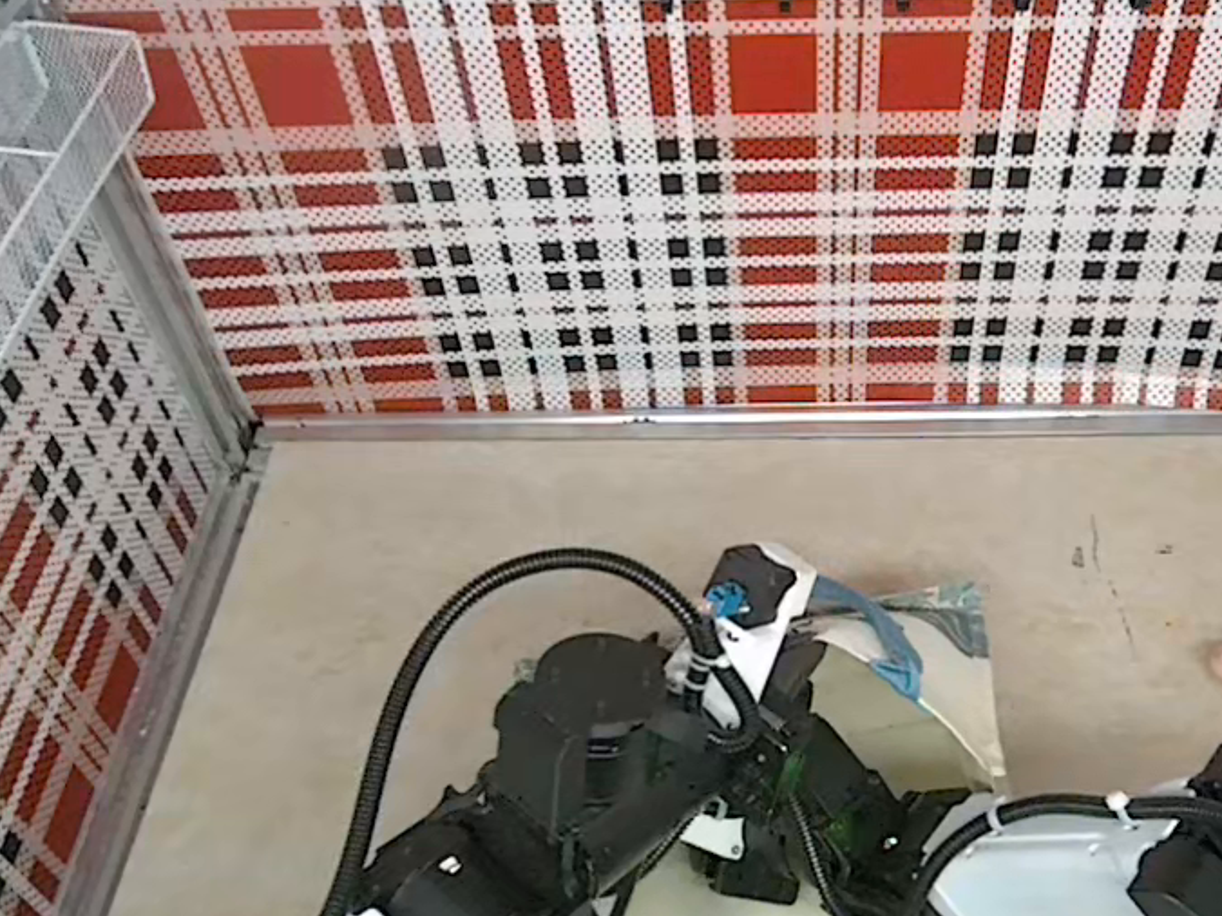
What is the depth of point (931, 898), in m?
0.698
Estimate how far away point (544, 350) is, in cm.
123.7
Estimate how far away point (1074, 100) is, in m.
1.035
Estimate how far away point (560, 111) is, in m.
1.035
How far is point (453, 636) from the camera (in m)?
0.620
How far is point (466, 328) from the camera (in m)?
1.211
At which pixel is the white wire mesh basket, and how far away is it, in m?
(29, 147), 0.786 m
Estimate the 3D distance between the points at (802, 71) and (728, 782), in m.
0.597
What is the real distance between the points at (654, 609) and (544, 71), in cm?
56.8
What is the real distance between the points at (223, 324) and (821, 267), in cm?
53.6
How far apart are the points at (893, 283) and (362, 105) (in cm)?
46.2
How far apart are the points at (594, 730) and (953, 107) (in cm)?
67.7
